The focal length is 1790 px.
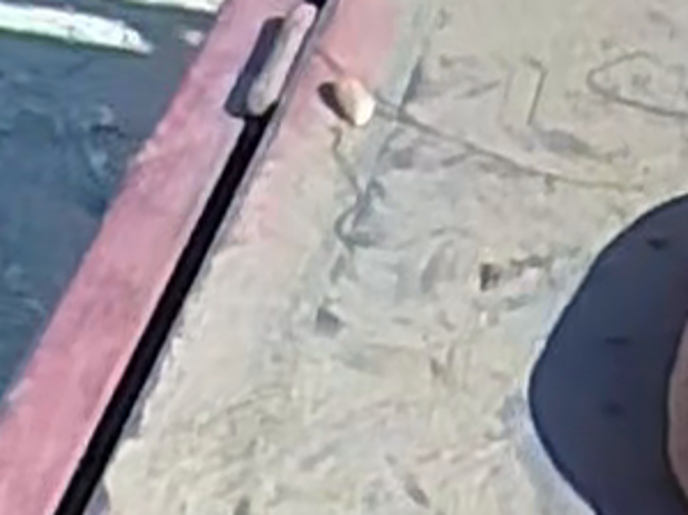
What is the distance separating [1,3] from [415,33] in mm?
1267

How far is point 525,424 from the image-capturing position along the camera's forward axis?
58.9cm

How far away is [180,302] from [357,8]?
165mm

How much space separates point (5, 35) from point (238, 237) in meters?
1.300

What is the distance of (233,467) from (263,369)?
0.041 meters

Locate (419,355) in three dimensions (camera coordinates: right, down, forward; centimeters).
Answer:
(2.6, 3.3, 60.6)

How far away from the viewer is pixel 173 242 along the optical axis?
682mm

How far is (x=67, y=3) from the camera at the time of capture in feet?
6.223

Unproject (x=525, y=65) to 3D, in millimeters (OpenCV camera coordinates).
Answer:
(72, -76, 701)

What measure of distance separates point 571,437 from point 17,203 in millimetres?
1198

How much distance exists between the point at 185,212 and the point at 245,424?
129 mm

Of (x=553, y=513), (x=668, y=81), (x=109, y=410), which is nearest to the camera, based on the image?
(x=553, y=513)

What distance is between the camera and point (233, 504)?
1.866 ft

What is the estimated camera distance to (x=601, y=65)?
2.295 ft

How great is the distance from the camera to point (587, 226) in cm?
64.0

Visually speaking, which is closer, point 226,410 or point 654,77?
point 226,410

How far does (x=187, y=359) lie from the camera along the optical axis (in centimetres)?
61.6

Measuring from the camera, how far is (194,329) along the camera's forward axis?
62.6 cm

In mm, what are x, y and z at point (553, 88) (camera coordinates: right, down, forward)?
(82, -66, 696)

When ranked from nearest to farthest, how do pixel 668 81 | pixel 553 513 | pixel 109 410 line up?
pixel 553 513 → pixel 109 410 → pixel 668 81

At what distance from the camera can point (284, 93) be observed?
28.13 inches

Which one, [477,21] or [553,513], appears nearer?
[553,513]
